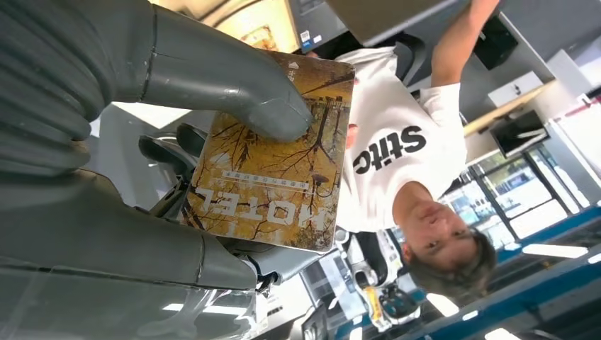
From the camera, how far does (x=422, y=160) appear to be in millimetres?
765
